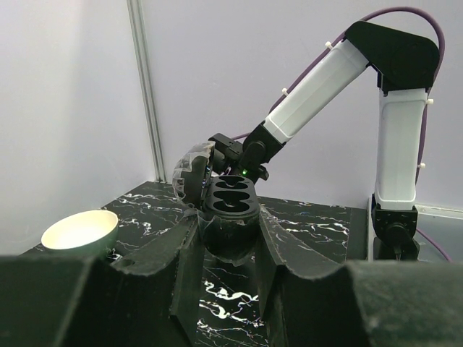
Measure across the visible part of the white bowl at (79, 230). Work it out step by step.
Real span ≈ 15.5 cm
Edge pixels: (48, 229), (116, 236)
Span in pixels = √((116 - 48)² + (236 - 229)²) = 68 px
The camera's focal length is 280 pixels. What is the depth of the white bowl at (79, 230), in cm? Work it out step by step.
Distance from the camera = focal length · real span / span in pixels = 280 · 15.5 / 68 = 63.8 cm
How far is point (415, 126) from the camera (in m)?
0.407
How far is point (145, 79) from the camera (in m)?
0.950
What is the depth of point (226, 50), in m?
0.819
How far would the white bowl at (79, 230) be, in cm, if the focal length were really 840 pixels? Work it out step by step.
Distance from the camera = focal length · real span / span in pixels = 840 · 15.5 / 68 = 191.5 cm
